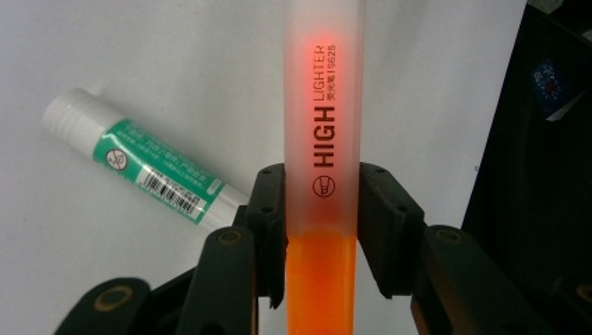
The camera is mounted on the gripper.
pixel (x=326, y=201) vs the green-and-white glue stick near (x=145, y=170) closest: Pixel (x=326, y=201)
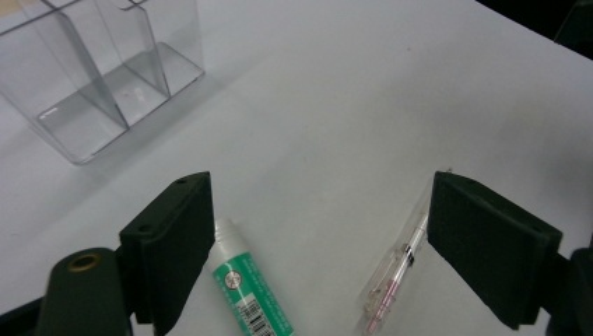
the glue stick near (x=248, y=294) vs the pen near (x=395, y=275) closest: The glue stick
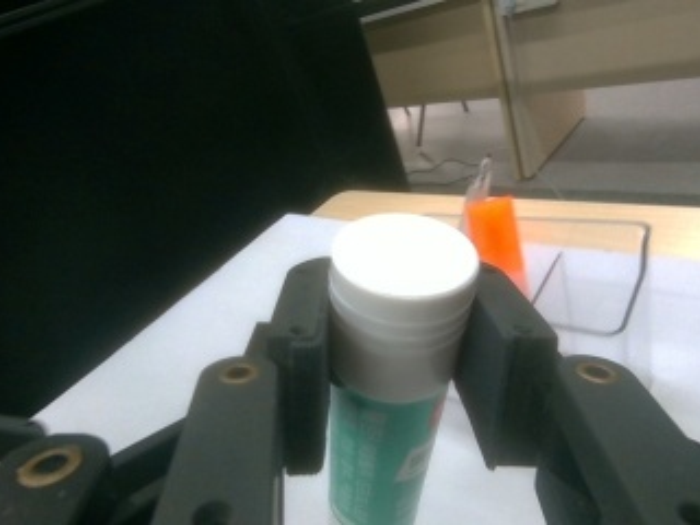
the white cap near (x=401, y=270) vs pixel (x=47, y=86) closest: The white cap near (x=401, y=270)
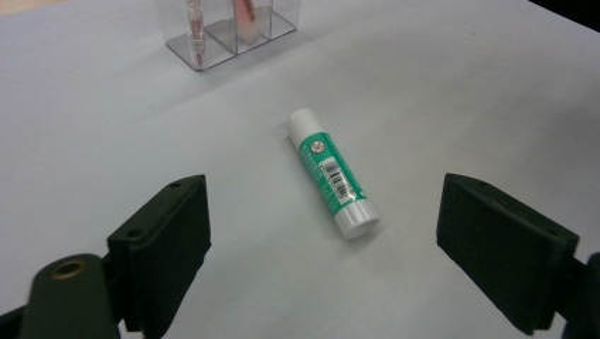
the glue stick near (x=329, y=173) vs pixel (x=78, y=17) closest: The glue stick near (x=329, y=173)
